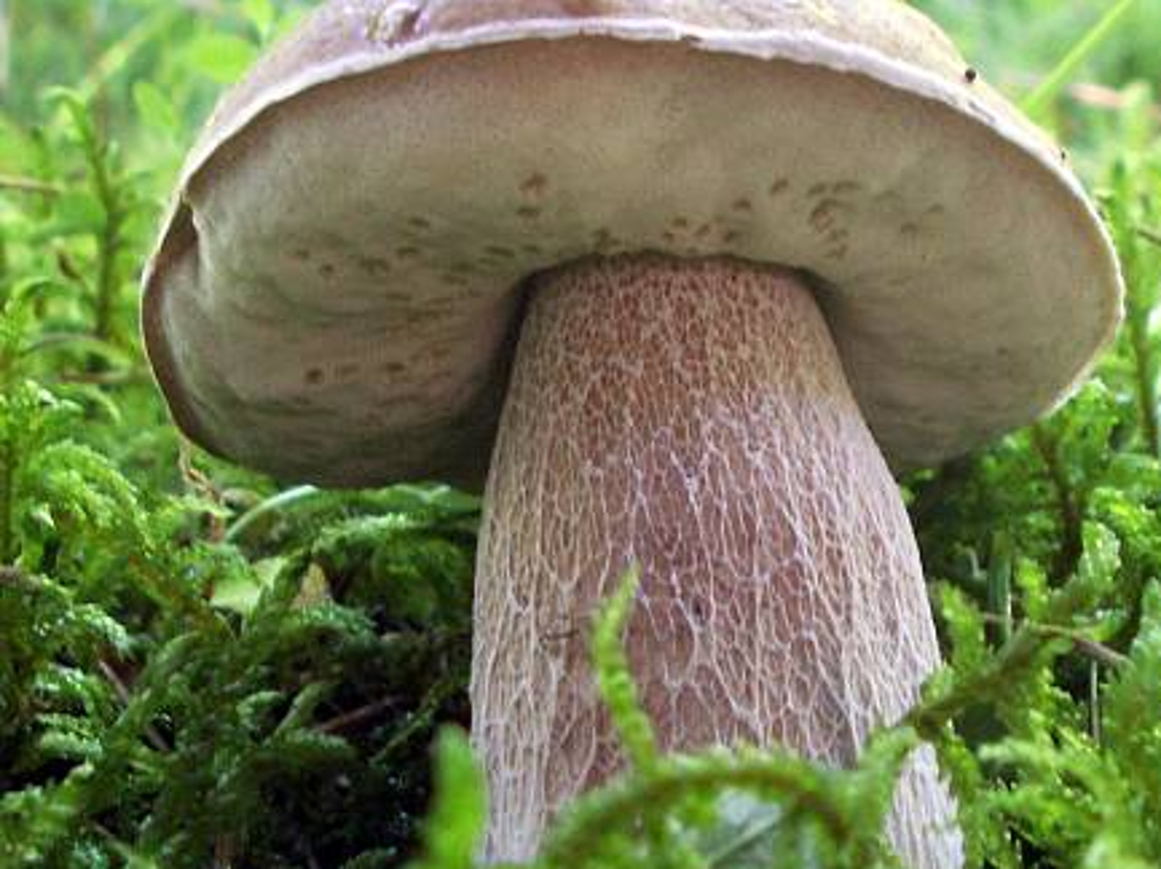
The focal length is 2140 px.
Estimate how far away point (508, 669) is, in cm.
25.6
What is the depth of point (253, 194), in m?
0.239
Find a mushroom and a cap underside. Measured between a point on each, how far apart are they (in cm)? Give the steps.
Mushroom: at (636, 315), depth ≈ 26.7 cm
Cap underside: at (572, 164), depth ≈ 23.6 cm
Gap in the image plane ≈ 1.6 cm
Depth gap = 26.7 − 23.6 = 3.1 cm
Straight-line distance = √(gap in the image plane² + depth gap²) = √(1.6² + 3.1²) = 3.5 cm
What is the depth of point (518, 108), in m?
0.227
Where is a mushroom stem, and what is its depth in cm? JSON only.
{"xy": [709, 540], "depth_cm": 25.3}
